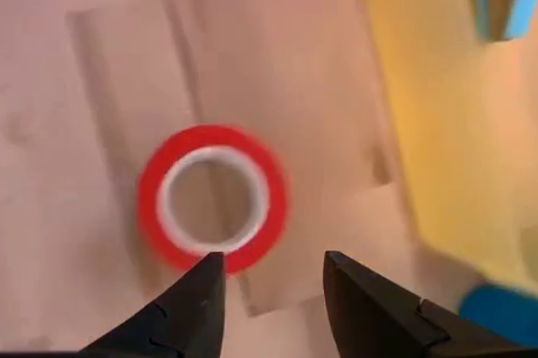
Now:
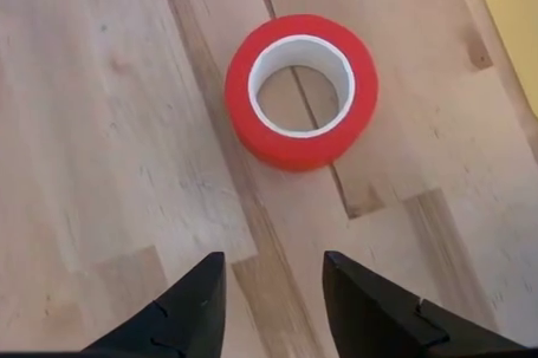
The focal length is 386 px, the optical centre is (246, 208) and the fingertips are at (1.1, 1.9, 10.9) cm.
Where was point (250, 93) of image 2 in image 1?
[163, 205]
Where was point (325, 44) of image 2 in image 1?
[243, 158]
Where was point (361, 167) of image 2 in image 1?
[266, 268]
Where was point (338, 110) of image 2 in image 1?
[249, 222]
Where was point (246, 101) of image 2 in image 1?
[159, 212]
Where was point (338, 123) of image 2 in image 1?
[250, 239]
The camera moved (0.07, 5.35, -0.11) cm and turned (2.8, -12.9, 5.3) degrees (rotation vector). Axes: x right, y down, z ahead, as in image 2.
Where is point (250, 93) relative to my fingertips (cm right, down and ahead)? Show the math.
Same point in image 1: (163, 205)
Lens distortion: small
With the camera's turn undone = (163, 205) rotated by (-2.8, 12.9, -5.3) degrees = (252, 227)
Parallax in y = 227 - 93 = 134 px
Pixels from centre = 227 - 208 = 19 px
Depth = (focal length * move down - pixels from centre * move ahead) / parallax = (386 * 5.35 - 19 * (-0.11)) / 134 = (2065.1 - (-2.09)) / 134 = 2067.19 / 134 = 15.4 cm
Right of the camera = (x - centre x) * depth / focal length = (250 - 246) * 15.4 / 386 = 0.2 cm
Down from the camera = (y - centre y) * depth / focal length = (93 - 208) * 15.4 / 386 = -4.6 cm
Offset = (right, down, depth) - fingertips = (0.2, -4.6, 15.4) - (1.1, 1.9, 10.9) = (-0.9, -6.5, 4.5) cm
If I closed now, would that point be between the fingertips? no
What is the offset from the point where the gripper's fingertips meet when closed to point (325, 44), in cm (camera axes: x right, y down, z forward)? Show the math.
Same point in image 1: (243, 158)
Lens distortion: small
With the camera's turn undone = (243, 158) rotated by (-2.8, 12.9, -5.3) degrees = (327, 173)
Parallax in y = 173 - 44 = 129 px
Pixels from centre = 173 - 208 = -35 px
Depth = (focal length * move down - pixels from centre * move ahead) / parallax = (386 * 5.35 - (-35) * (-0.11)) / 129 = (2065.1 - 3.85) / 129 = 2061.25 / 129 = 16.0 cm
Right of the camera = (x - centre x) * depth / focal length = (325 - 246) * 16.0 / 386 = 3.3 cm
Down from the camera = (y - centre y) * depth / focal length = (44 - 208) * 16.0 / 386 = -6.8 cm
Offset = (right, down, depth) - fingertips = (3.3, -6.8, 16.0) - (1.1, 1.9, 10.9) = (2.2, -8.7, 5.1) cm
If I closed now, would that point be between the fingertips? no
